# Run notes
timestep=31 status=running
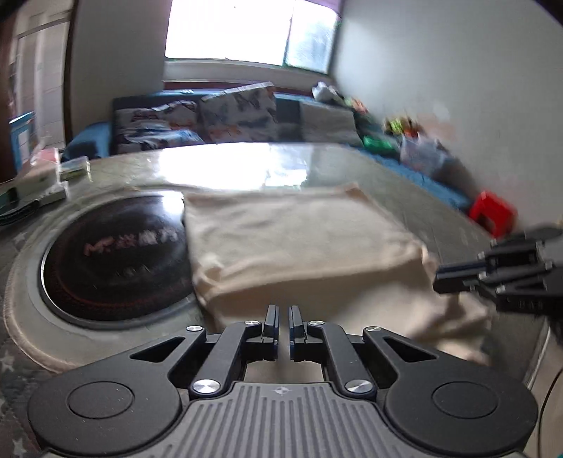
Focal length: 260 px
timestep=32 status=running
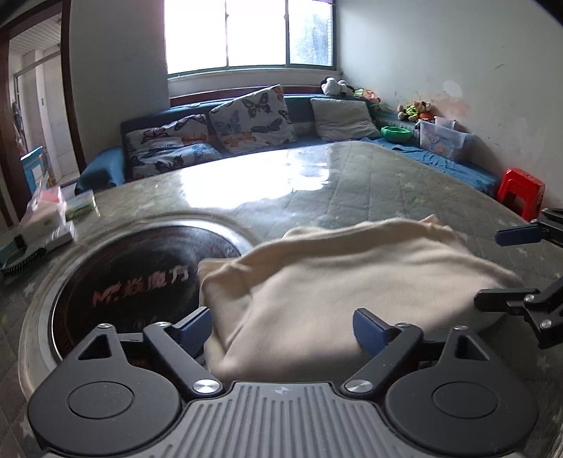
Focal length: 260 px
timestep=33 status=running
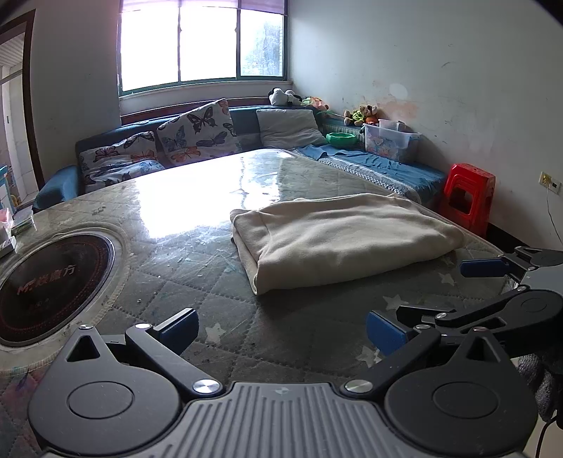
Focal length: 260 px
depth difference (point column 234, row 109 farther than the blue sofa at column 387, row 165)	32.4 cm
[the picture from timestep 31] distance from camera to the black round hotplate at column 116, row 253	23.4 cm
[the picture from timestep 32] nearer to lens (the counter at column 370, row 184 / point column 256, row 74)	the counter at column 370, row 184
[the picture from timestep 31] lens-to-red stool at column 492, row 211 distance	126.7 cm
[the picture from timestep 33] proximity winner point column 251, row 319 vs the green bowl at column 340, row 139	point column 251, row 319
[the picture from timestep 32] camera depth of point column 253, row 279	21.9 cm
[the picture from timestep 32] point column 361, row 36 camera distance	204.8 cm
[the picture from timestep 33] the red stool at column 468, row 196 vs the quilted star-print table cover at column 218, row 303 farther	the red stool
